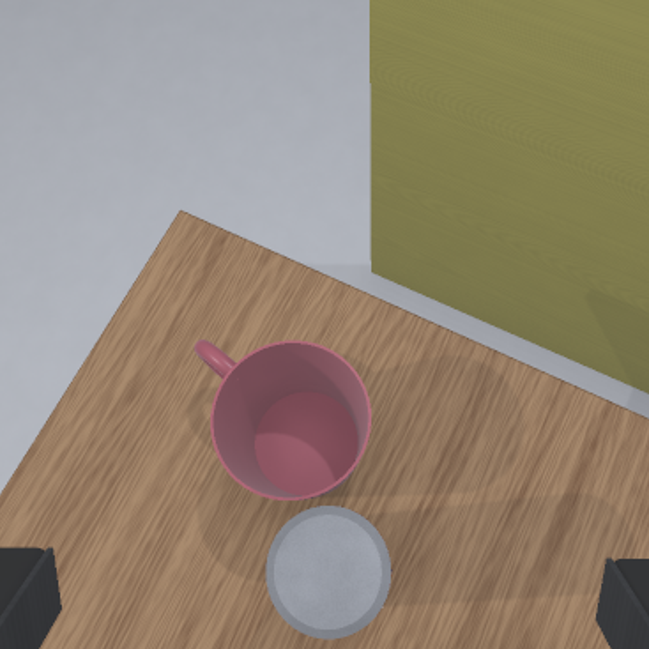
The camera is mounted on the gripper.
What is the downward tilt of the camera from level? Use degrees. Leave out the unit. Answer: 70
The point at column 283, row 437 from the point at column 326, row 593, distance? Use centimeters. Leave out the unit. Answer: 16
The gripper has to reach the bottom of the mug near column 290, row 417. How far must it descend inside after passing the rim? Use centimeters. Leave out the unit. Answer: 8
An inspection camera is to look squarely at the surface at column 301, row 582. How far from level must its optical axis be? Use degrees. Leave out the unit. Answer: 90
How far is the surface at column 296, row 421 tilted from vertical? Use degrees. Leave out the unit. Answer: 90
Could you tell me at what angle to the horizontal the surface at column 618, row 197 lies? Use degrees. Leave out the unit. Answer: 90
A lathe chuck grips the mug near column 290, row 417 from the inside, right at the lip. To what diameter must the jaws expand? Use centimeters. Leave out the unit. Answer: 8
